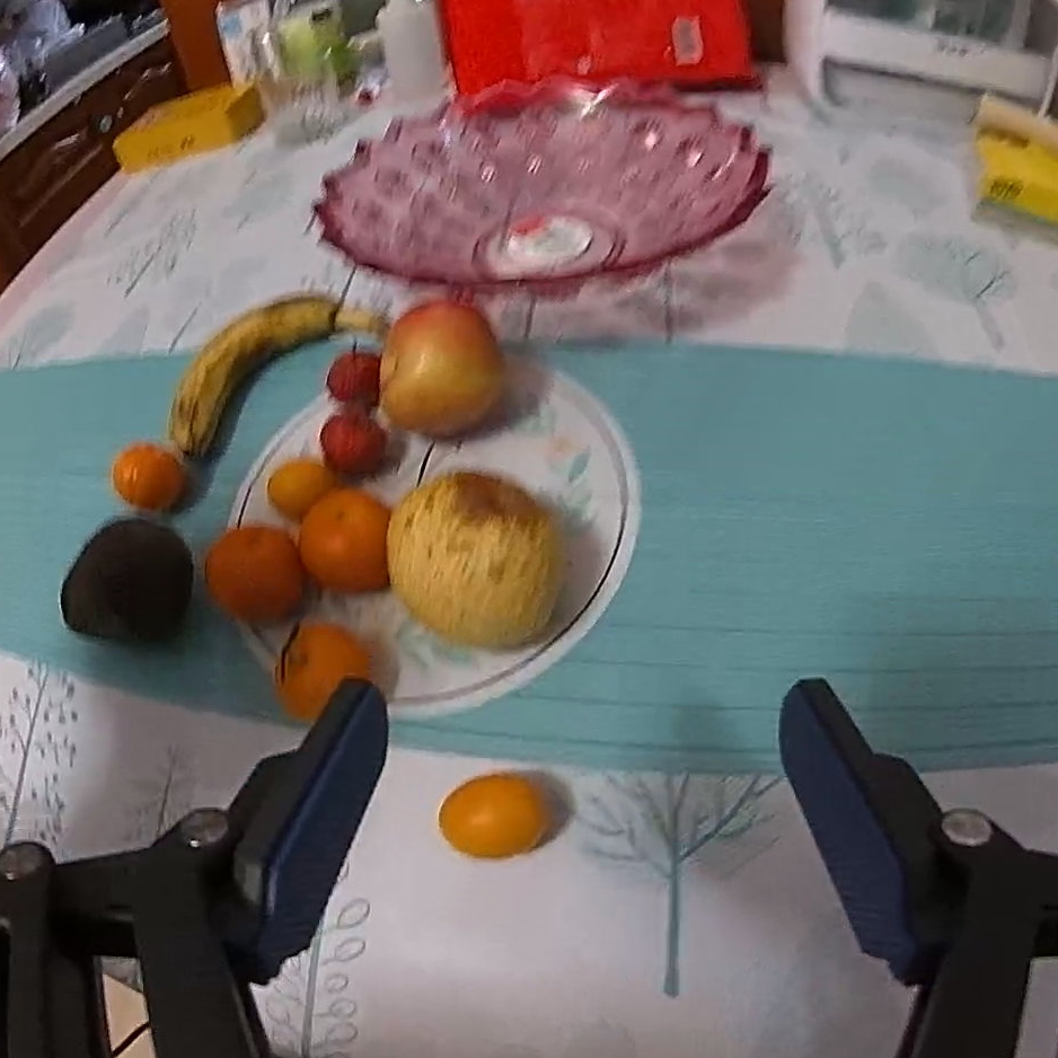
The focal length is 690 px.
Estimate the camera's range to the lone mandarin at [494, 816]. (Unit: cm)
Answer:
21.1
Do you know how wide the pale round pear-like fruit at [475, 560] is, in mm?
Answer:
67
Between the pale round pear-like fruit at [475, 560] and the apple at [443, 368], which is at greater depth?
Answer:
apple
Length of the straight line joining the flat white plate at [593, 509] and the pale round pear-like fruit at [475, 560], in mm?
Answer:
89
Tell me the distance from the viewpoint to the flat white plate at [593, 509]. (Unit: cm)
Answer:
31.0
